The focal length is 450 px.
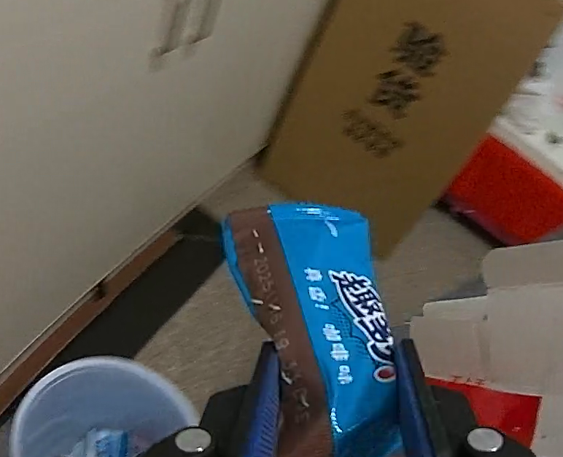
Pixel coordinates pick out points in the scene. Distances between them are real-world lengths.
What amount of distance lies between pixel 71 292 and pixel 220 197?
51.9 cm

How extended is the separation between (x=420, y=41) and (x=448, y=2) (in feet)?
0.352

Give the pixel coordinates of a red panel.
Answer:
(509, 412)

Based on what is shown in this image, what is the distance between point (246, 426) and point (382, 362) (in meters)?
0.046

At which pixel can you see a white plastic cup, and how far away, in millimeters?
(97,419), 623 millimeters

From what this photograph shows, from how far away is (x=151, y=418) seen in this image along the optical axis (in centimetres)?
60.8

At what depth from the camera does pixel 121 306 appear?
0.872 m

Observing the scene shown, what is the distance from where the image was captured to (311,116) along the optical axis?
1093mm

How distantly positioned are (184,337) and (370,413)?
81.8 centimetres

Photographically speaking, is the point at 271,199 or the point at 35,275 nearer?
the point at 35,275

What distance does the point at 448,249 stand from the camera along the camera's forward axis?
4.408 feet

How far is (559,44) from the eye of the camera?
1.241 m

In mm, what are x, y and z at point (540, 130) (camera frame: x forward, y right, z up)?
(1366, 902, 357)

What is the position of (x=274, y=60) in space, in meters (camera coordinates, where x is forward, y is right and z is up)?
(0.903, -0.020, 0.353)

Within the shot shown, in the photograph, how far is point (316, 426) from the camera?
0.341ft

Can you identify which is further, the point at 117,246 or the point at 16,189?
the point at 117,246

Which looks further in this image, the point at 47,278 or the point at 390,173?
the point at 390,173

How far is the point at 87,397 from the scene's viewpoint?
57.1cm

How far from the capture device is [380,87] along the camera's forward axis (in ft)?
3.155
